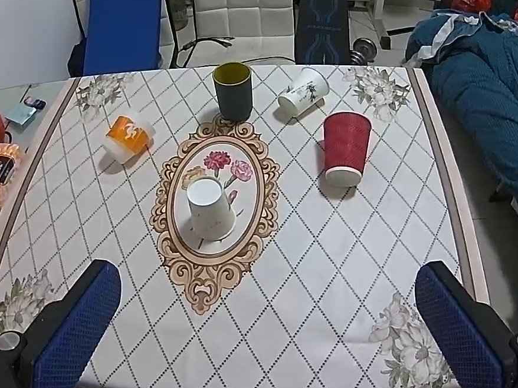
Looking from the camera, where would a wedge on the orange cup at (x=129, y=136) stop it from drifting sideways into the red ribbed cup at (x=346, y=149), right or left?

Right

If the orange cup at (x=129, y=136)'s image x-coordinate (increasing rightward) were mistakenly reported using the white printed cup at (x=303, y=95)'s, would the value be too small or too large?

Too large

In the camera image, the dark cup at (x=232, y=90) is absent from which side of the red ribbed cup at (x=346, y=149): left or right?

Right

